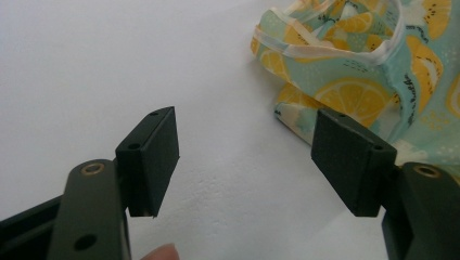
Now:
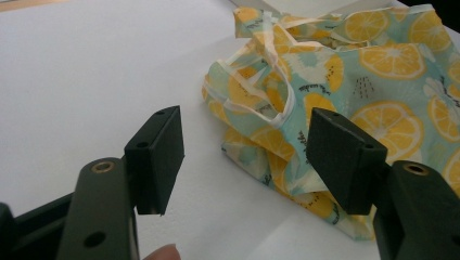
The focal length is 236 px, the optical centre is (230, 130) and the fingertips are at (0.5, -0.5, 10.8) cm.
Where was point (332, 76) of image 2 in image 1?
[433, 17]
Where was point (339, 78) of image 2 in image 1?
[443, 20]
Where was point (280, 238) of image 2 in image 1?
[349, 224]
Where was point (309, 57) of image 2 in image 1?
out of view
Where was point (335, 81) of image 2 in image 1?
[438, 25]
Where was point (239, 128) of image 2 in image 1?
[301, 83]
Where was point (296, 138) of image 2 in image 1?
[402, 81]
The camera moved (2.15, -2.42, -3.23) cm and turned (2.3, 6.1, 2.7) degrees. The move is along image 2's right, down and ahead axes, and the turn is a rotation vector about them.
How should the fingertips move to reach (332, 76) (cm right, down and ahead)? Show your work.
In image 1: (433, 17)
Lens distortion: small
With the camera's turn undone = (433, 17) rotated by (-2.3, -6.1, -2.7) degrees = (385, 29)
Parallax in x = 385 - 332 = 53 px
Pixels from centre = 385 - 230 = 155 px
Depth = (focal length * move right - pixels from centre * move ahead) / parallax = (236 * 2.15 - 155 * (-3.23)) / 53 = (507.4 - (-500.65)) / 53 = 1008.05 / 53 = 19.0 cm
Right of the camera = (x - centre x) * depth / focal length = (332 - 230) * 19.0 / 236 = 8.2 cm
Down from the camera = (y - centre y) * depth / focal length = (76 - 130) * 19.0 / 236 = -4.3 cm
From the fingertips = (right, down, depth) - fingertips = (8.2, -4.3, 19.0) - (0.5, -0.5, 10.8) = (7.7, -3.8, 8.2) cm
Would the fingertips close on that exact spot? no
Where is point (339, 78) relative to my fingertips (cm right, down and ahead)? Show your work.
In image 1: (443, 20)
Lens distortion: small
With the camera's turn undone = (443, 20) rotated by (-2.3, -6.1, -2.7) degrees = (394, 31)
Parallax in x = 394 - 339 = 55 px
Pixels from centre = 394 - 230 = 164 px
Depth = (focal length * move right - pixels from centre * move ahead) / parallax = (236 * 2.15 - 164 * (-3.23)) / 55 = (507.4 - (-529.72)) / 55 = 1037.12 / 55 = 18.9 cm
Right of the camera = (x - centre x) * depth / focal length = (339 - 230) * 18.9 / 236 = 8.7 cm
Down from the camera = (y - centre y) * depth / focal length = (78 - 130) * 18.9 / 236 = -4.2 cm
From the fingertips = (right, down, depth) - fingertips = (8.7, -4.2, 18.9) - (0.5, -0.5, 10.8) = (8.2, -3.7, 8.1) cm
Would the fingertips close on that exact spot? no
